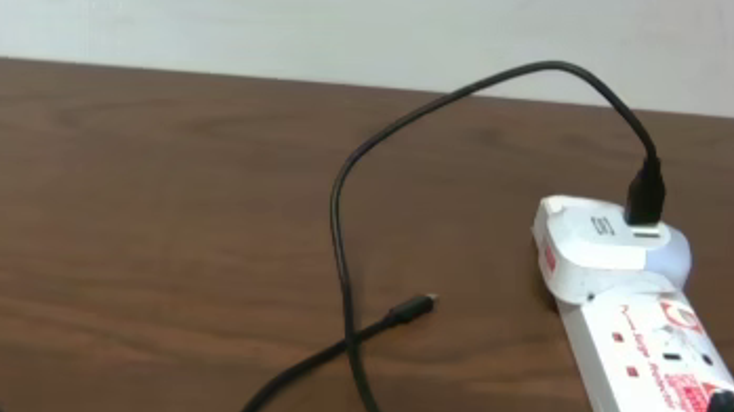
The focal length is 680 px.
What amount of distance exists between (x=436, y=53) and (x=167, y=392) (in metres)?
0.39

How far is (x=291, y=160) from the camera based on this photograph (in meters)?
0.50

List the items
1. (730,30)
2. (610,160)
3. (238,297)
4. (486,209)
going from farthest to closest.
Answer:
(730,30), (610,160), (486,209), (238,297)

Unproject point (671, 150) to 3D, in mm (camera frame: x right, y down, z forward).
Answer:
(250, -46, 572)

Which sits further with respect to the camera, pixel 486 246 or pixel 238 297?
pixel 486 246

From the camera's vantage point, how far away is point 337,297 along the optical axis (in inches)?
14.97

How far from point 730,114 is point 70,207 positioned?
0.56 m

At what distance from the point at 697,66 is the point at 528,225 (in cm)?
27.1

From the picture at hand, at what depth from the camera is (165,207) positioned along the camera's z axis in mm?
440

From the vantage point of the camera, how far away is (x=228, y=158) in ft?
1.64

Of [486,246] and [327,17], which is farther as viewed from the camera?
[327,17]

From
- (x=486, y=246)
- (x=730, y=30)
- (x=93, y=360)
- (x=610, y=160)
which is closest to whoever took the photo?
(x=93, y=360)

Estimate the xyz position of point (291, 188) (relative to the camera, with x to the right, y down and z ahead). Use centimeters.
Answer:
(-5.3, -1.2, 47.3)

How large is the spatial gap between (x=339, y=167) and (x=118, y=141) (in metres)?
0.17

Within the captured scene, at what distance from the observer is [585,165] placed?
53.4 cm

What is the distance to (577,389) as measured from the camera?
34.4cm

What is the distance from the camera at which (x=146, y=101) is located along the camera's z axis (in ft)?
1.87

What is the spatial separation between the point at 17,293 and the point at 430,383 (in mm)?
225

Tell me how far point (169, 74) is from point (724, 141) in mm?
490

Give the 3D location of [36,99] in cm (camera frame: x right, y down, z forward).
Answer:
(-27.6, -8.9, 55.8)

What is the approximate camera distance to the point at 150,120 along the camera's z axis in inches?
21.30

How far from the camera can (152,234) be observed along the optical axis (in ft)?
1.36

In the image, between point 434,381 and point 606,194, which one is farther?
point 606,194
